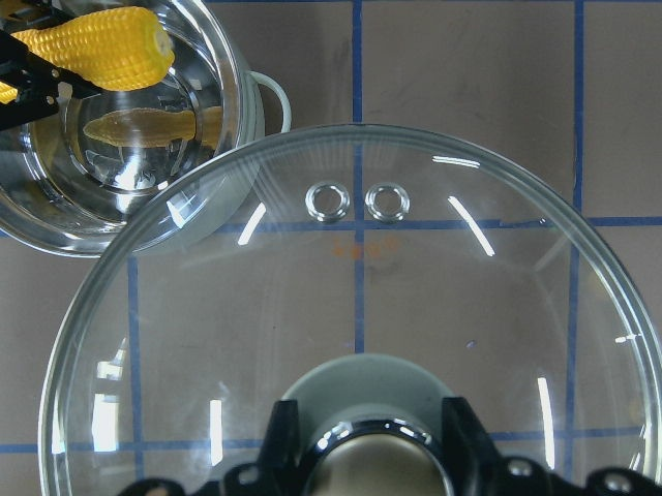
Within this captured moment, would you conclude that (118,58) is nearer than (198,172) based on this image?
No

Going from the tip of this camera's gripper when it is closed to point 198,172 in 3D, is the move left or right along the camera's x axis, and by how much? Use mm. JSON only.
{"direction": "left", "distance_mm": 66}

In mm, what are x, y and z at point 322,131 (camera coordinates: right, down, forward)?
(-6, -45, 189)

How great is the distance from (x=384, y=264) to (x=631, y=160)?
286 millimetres

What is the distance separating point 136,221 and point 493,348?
411 millimetres

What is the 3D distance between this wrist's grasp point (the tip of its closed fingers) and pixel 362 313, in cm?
33.5

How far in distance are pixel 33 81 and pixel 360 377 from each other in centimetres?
27.9

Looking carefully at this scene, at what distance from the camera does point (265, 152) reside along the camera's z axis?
7.59 inches

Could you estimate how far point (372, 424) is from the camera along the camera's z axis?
0.426ft

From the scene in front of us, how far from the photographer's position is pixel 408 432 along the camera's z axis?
129 mm

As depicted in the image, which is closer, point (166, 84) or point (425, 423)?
point (425, 423)

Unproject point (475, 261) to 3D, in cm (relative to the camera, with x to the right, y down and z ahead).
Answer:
(14.0, 1.7, 48.5)

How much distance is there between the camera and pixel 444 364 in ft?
1.65

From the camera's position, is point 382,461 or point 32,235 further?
point 32,235

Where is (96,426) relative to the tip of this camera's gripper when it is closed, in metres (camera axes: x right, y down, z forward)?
(-0.113, 0.017, 0.043)

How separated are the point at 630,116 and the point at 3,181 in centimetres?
59.8

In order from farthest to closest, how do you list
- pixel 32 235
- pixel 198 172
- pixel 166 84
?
pixel 166 84
pixel 32 235
pixel 198 172

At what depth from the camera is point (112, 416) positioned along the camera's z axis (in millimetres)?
241

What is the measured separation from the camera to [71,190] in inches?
17.65

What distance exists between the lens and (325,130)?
7.46 inches

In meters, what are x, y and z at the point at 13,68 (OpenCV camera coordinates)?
(-0.188, -0.102, 0.275)

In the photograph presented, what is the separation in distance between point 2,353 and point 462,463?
21.46 inches

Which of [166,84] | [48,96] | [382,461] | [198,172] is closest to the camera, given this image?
[382,461]

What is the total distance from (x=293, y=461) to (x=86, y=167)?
0.42 m

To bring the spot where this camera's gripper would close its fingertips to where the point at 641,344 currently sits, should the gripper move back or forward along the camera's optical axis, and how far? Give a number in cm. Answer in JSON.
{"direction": "forward", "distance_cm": 3.1}

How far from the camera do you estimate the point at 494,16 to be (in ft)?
1.61

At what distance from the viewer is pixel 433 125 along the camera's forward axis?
498 millimetres
